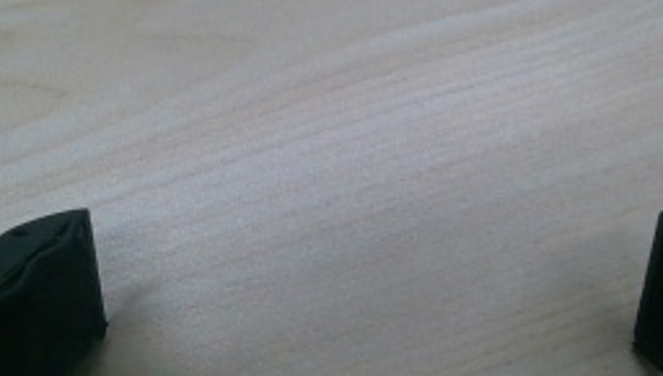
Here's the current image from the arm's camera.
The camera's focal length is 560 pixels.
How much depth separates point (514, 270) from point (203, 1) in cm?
3.1 cm
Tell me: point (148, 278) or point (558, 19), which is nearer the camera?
point (148, 278)
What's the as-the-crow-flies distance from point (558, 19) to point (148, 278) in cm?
10.5 cm
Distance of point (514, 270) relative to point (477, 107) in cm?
3.6 cm
